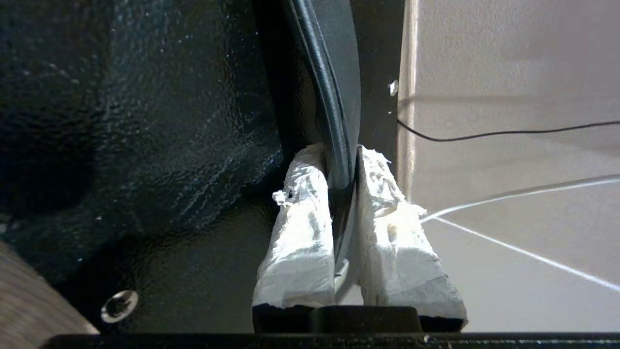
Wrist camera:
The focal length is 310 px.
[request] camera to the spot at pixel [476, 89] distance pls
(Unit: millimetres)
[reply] around 378 millimetres
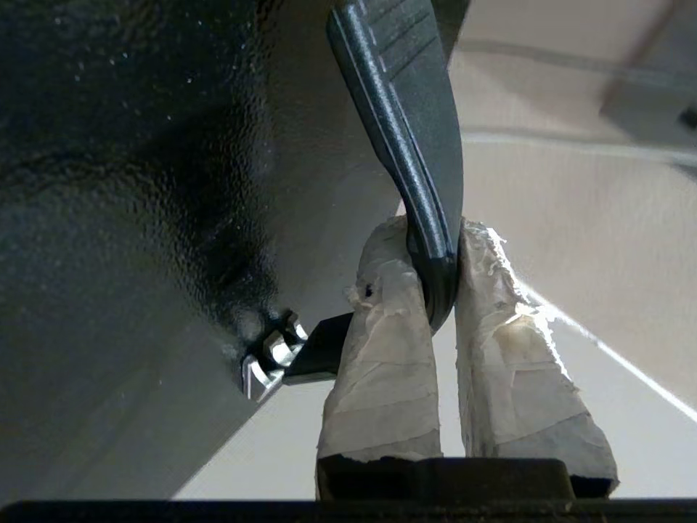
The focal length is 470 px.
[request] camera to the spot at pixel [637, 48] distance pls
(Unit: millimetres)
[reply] around 255 millimetres
